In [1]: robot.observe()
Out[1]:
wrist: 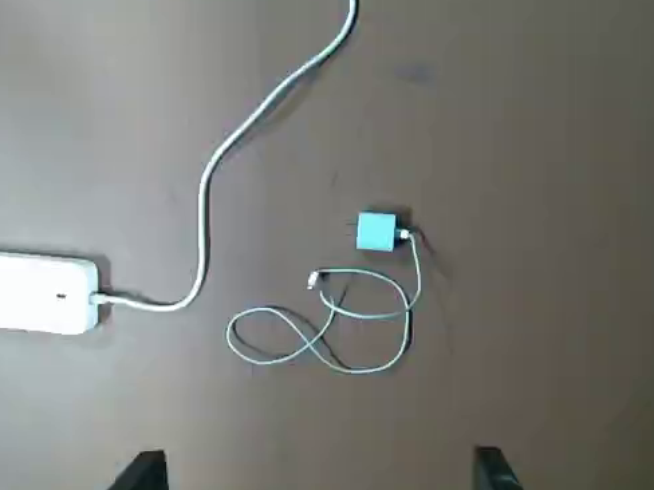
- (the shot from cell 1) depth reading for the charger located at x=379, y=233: 590 mm
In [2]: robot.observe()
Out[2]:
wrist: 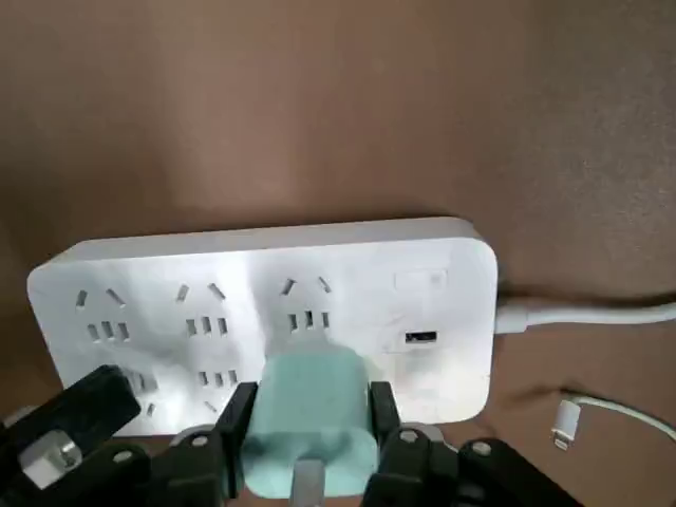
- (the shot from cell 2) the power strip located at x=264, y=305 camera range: 158 mm
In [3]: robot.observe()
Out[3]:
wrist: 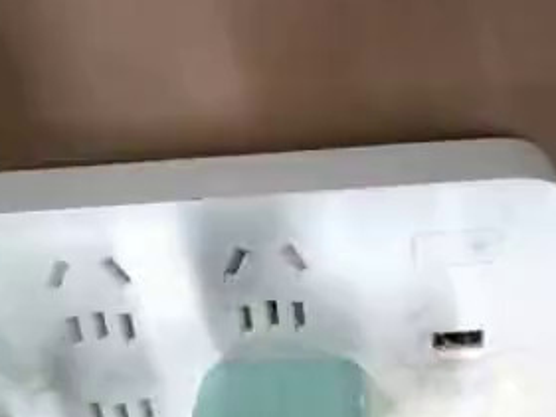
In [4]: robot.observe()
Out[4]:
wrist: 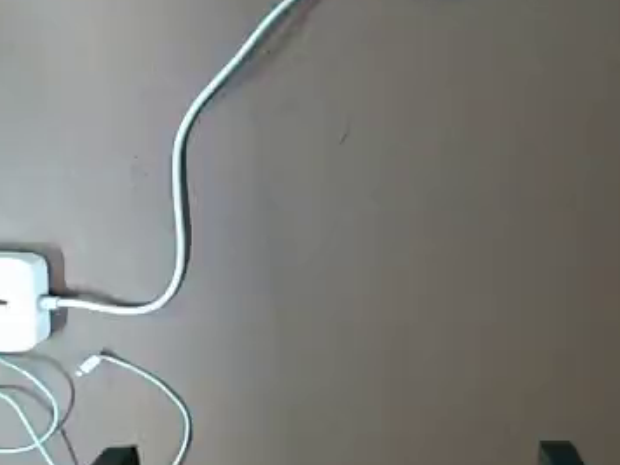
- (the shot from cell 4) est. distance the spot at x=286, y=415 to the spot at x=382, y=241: 196 mm
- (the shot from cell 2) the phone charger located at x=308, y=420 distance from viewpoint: 125 mm
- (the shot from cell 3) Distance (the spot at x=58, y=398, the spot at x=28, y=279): 33 mm
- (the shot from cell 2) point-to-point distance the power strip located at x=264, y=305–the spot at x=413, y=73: 105 mm
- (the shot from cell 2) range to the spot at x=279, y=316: 160 mm
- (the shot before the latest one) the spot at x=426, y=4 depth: 177 mm
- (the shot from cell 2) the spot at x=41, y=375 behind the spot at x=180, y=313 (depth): 43 mm
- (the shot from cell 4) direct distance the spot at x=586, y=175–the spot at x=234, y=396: 393 mm
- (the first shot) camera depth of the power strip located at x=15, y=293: 629 mm
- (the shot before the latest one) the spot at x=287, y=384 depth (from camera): 179 mm
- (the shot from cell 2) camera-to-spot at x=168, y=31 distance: 149 mm
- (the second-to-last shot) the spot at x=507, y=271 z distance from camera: 174 mm
